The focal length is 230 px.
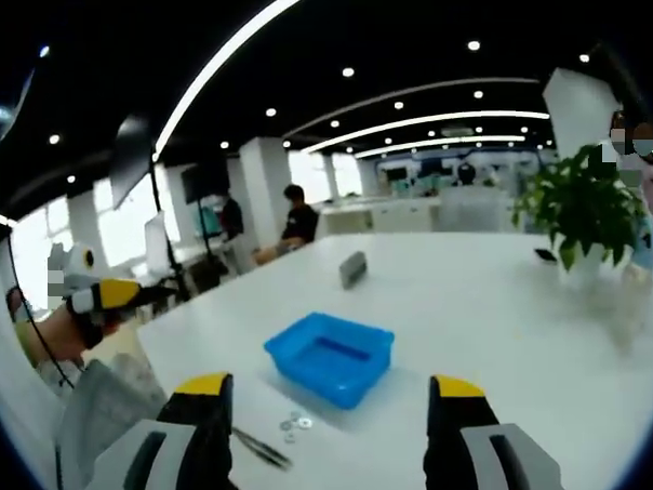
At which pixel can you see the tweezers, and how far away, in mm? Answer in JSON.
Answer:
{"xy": [263, 450], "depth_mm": 180}

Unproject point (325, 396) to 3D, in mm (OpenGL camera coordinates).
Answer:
(-1, -196, -252)

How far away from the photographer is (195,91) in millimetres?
1642

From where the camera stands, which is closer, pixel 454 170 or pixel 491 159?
pixel 491 159

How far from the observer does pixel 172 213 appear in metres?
3.51

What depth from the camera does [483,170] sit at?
3.88 meters

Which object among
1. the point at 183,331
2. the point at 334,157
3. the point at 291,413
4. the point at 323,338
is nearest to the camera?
the point at 291,413

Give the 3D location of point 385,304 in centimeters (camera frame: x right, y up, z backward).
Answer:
(13.2, -13.1, -48.8)

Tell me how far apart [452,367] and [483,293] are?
25.0cm

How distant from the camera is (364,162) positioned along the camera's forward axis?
5.94m

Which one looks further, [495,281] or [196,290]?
[196,290]

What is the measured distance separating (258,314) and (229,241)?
1.88 m

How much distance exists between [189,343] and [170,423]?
0.47m

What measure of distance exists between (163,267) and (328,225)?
8.973 feet

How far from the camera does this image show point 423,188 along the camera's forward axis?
4.84 meters

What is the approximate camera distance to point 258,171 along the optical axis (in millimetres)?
3778

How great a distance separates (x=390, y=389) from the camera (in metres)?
0.25

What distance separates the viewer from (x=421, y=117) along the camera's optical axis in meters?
3.94
